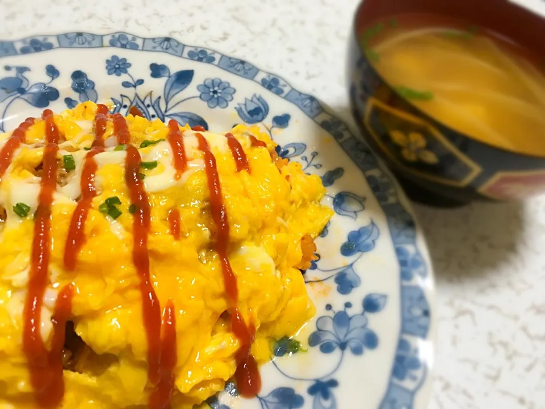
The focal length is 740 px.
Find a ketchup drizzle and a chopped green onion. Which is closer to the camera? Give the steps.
Ketchup drizzle: at (229, 278), depth ~ 26.8 cm
Chopped green onion: at (414, 94), depth ~ 29.6 cm
Compare the depths: 26.8 < 29.6
Closer: ketchup drizzle
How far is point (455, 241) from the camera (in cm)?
32.1
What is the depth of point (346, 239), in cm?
30.4
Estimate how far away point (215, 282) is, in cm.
26.6
